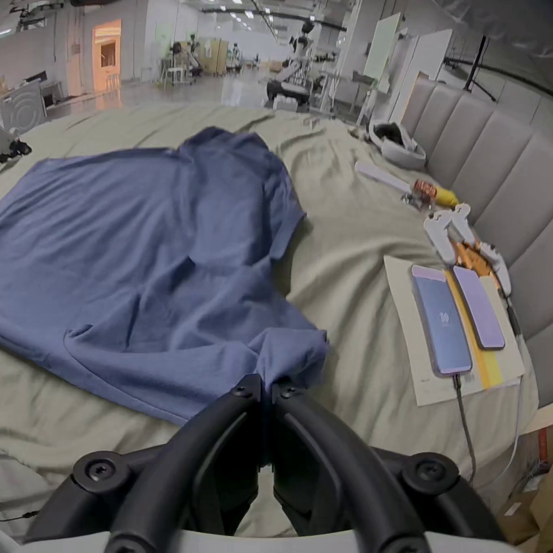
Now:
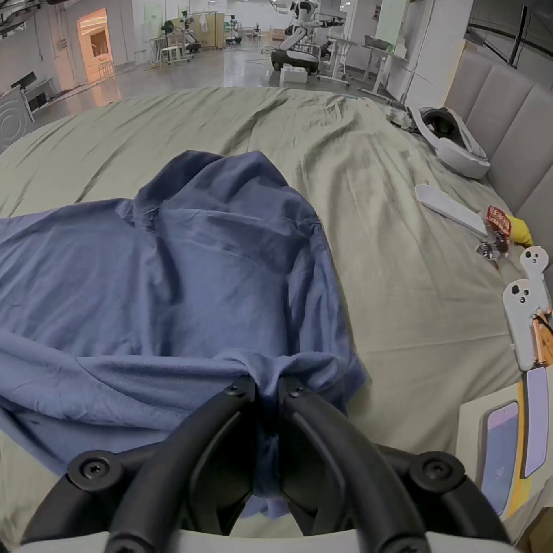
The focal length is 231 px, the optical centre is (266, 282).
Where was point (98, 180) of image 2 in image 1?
[144, 143]
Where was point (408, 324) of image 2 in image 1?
[338, 211]
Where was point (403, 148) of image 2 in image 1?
[354, 147]
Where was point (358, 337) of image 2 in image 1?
[305, 209]
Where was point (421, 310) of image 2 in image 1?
[347, 208]
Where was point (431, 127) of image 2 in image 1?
[383, 138]
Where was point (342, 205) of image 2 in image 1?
[301, 164]
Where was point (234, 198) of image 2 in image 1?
[239, 148]
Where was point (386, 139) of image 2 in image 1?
[342, 142]
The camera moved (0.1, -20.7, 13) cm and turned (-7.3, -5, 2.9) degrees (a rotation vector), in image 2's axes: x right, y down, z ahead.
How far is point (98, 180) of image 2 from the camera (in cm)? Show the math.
Same point in image 1: (144, 143)
Lens distortion: too large to triangulate
Depth: about 28.4 cm
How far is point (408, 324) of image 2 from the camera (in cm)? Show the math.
Same point in image 1: (338, 211)
Lens distortion: too large to triangulate
Depth: about 19.8 cm
